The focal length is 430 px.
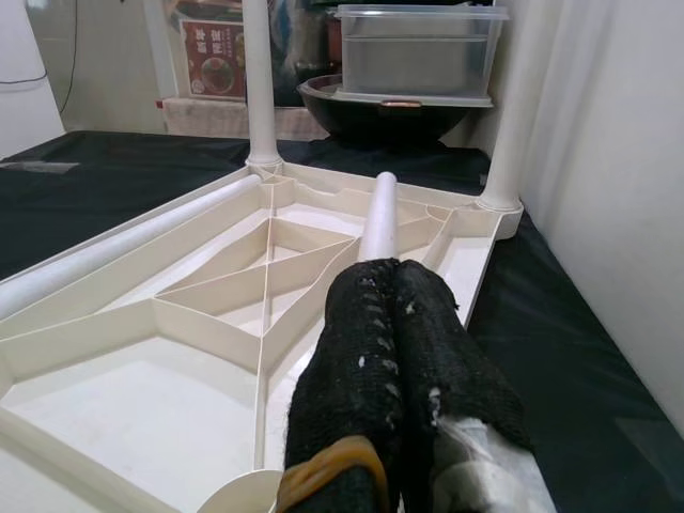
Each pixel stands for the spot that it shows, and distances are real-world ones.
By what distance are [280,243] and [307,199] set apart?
130 mm

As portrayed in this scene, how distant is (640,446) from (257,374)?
242 millimetres

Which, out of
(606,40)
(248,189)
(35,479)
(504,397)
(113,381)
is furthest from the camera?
(248,189)

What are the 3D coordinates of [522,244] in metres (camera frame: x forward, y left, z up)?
(0.472, -0.195, 0.008)

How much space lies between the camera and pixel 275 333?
295 millimetres

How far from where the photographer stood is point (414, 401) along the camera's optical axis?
0.204 ft

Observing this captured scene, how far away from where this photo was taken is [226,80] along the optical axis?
3.588 ft

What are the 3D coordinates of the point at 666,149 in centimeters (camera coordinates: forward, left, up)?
(31.9, -23.9, 7.5)

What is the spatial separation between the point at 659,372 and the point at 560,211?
20.0cm

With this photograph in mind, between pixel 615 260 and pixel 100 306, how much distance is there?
17.00 inches

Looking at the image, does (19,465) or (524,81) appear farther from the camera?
(524,81)

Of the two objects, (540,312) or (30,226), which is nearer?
(540,312)

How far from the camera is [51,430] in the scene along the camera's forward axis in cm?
25.1

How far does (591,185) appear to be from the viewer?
41.0cm

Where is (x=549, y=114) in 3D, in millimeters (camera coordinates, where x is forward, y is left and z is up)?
(495, -237, 157)

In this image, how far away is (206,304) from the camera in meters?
0.336

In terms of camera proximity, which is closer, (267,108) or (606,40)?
(606,40)

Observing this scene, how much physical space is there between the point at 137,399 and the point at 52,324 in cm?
10.3

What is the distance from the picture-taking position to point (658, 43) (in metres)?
0.333

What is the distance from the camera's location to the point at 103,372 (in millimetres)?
292

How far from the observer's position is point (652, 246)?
326 millimetres

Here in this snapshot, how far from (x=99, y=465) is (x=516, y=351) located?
0.279 metres

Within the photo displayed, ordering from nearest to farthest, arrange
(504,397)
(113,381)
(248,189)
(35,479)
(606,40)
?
(504,397) < (35,479) < (113,381) < (606,40) < (248,189)
